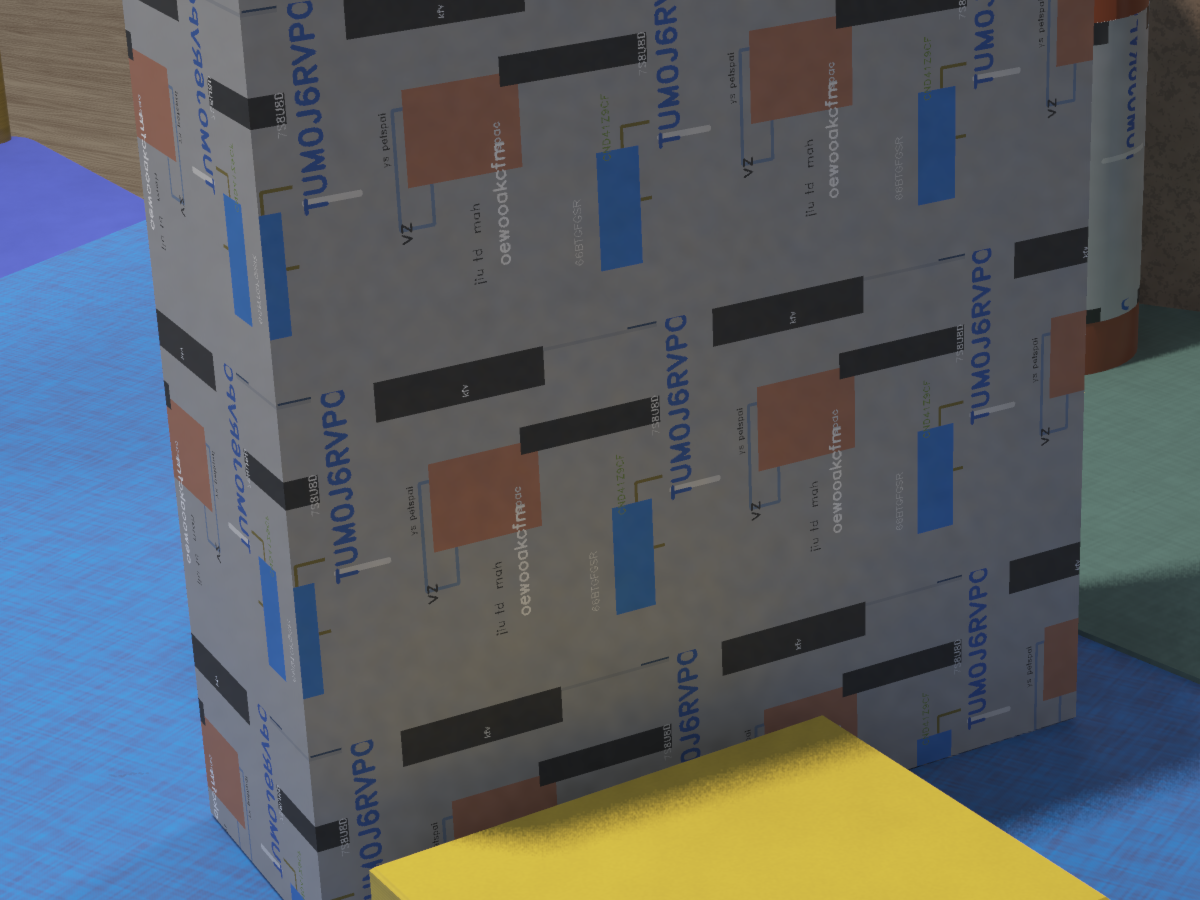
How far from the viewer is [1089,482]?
2.257 ft

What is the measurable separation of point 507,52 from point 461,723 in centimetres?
12.4

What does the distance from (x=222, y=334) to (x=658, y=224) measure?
7.9cm

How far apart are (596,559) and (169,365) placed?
0.088 metres

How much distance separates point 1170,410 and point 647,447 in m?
0.272

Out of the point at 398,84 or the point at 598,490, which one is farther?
the point at 598,490

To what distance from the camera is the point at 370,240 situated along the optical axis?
461 mm

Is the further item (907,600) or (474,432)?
(907,600)

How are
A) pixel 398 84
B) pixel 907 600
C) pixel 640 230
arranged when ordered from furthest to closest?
pixel 907 600
pixel 640 230
pixel 398 84

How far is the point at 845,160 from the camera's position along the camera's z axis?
501 millimetres

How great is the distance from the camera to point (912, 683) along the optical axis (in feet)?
1.802

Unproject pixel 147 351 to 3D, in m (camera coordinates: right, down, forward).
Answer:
(-0.134, -0.029, 0.813)

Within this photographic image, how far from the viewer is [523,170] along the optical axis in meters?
0.470

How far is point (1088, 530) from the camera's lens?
661 mm

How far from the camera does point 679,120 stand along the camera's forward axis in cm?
48.2

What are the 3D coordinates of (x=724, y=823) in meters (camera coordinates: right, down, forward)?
(0.022, 0.066, 0.487)

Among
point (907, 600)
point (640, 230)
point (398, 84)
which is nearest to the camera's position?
point (398, 84)

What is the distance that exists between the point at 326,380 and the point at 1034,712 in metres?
0.183

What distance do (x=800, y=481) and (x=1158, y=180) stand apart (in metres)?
0.313

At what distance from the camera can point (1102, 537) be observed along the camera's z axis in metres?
0.657

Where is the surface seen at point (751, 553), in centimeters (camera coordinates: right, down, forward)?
(2.9, 2.0, 52.0)

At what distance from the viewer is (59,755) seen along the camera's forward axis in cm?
57.9

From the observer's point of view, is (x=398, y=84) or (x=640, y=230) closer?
(x=398, y=84)
